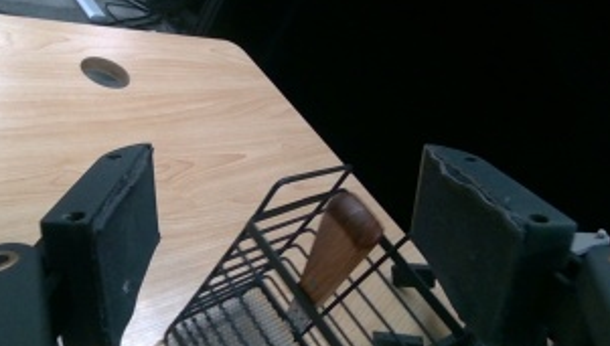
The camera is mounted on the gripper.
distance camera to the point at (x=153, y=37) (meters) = 0.531
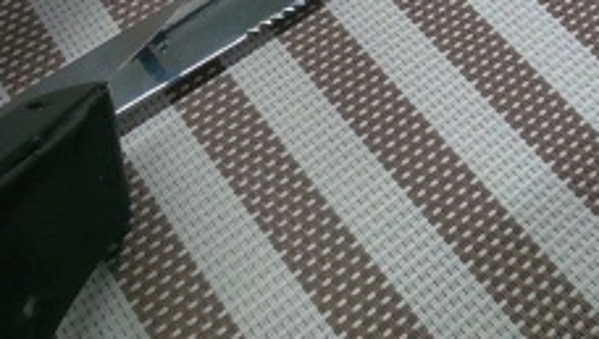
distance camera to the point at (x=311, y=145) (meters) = 0.099
